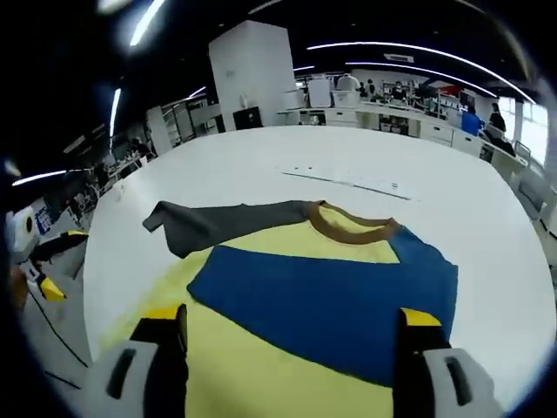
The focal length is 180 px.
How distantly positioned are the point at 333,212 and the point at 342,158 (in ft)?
0.876

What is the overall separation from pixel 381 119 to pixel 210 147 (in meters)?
4.553

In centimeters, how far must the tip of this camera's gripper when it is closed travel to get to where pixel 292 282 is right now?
6.4

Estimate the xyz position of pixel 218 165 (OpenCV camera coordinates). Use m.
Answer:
(-0.234, -0.199, 0.574)

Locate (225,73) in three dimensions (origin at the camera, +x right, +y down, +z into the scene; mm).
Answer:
(-1019, -2485, 2143)

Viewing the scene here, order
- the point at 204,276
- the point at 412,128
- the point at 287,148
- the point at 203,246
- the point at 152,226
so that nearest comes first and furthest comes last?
1. the point at 204,276
2. the point at 203,246
3. the point at 152,226
4. the point at 287,148
5. the point at 412,128

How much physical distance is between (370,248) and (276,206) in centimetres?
17.0

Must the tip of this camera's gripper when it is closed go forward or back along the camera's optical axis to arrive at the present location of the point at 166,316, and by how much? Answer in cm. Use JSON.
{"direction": "back", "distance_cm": 5.8}

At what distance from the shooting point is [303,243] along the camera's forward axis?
23.7cm

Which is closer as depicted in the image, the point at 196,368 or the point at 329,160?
the point at 196,368

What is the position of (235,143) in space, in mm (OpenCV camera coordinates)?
(-259, -402, 825)

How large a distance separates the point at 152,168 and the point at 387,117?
4926 mm

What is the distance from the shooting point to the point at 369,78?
396.5 cm

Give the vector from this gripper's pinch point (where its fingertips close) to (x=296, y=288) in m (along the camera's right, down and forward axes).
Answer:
(-0.002, 0.012, 0.057)

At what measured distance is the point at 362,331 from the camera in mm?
134

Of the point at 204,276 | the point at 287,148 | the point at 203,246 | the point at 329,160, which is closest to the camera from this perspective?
the point at 204,276

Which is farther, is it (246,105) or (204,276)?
(246,105)

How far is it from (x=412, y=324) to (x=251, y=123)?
2783mm

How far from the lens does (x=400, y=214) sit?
257 millimetres

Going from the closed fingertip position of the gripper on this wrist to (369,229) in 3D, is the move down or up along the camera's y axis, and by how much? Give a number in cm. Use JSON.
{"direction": "up", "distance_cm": 4.8}

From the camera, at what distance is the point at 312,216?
274mm

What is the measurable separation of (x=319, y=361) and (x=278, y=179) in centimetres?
35.8

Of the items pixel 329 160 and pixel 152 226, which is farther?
pixel 329 160

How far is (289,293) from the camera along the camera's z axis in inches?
7.15

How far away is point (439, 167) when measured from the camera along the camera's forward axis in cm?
37.5

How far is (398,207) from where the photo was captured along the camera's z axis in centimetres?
27.1

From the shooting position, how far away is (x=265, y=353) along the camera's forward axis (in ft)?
0.444
